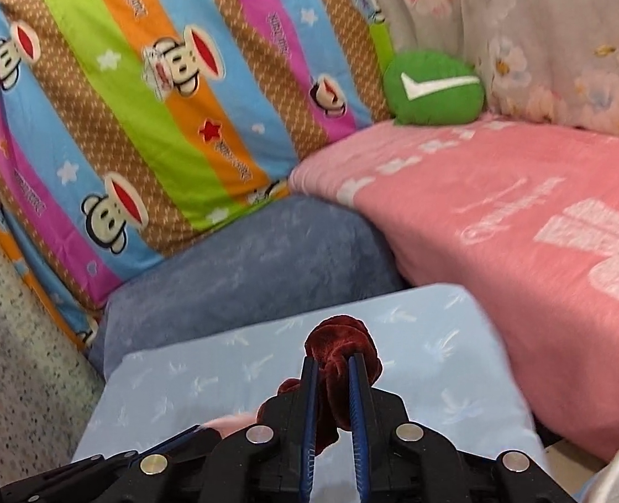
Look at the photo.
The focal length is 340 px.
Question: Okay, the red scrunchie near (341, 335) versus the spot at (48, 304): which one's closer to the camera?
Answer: Should be the red scrunchie near (341, 335).

